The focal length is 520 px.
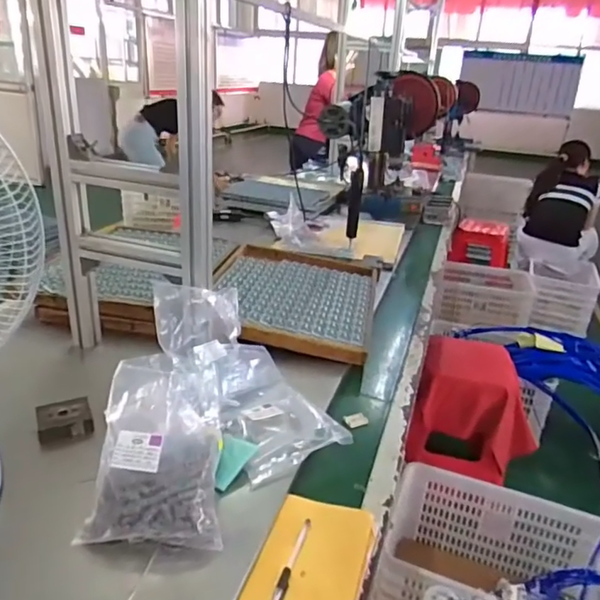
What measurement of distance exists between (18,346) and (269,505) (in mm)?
707

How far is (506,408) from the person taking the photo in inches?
65.80

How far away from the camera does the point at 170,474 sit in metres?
0.66

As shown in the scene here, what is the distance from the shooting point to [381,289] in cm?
156.4

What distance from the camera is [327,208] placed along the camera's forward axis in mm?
2466

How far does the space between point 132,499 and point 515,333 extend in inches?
82.52

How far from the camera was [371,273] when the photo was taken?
1527 mm

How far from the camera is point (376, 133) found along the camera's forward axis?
2.35m

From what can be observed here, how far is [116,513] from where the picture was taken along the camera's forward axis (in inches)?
25.20

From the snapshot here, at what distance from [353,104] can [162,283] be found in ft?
5.90

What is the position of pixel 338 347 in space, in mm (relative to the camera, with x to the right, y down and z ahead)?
(79, 97, 1076)

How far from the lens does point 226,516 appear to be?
684mm

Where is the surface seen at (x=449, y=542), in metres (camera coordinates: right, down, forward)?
(0.459, 0.747, 1.614)

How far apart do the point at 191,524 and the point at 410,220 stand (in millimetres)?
1869

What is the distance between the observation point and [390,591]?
49.41 inches

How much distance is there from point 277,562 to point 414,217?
6.107 ft

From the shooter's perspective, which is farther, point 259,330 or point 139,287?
point 139,287

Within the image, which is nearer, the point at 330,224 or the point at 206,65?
the point at 206,65

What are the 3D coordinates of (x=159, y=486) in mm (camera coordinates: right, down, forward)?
(-175, 232, 652)

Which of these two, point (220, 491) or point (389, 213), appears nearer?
point (220, 491)

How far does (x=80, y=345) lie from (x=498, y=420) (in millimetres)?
1272

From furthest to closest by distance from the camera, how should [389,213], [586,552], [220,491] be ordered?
[389,213] → [586,552] → [220,491]

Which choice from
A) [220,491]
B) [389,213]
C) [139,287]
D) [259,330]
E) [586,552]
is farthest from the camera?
[389,213]
